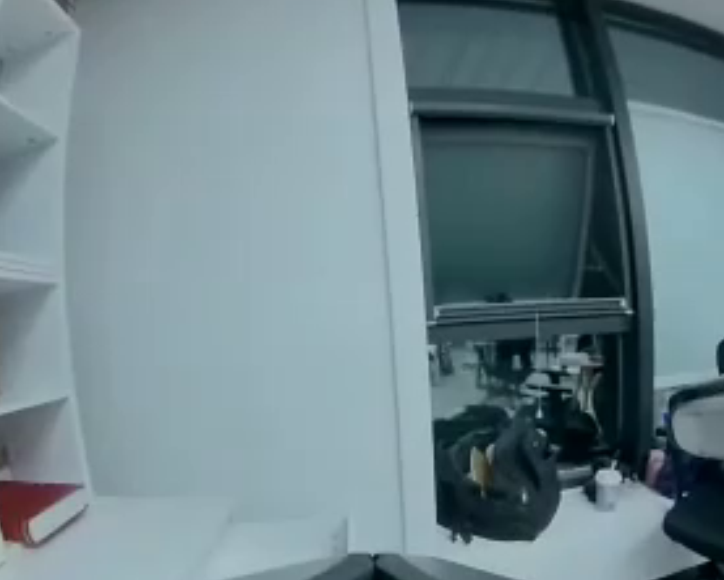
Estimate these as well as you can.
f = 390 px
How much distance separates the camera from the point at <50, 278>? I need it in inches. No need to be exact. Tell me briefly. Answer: Maybe 29 in.
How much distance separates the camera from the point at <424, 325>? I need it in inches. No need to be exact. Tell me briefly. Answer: Maybe 43 in.
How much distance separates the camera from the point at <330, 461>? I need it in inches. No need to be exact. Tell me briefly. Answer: Maybe 42 in.
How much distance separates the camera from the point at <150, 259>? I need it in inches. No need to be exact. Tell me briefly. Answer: Maybe 44 in.
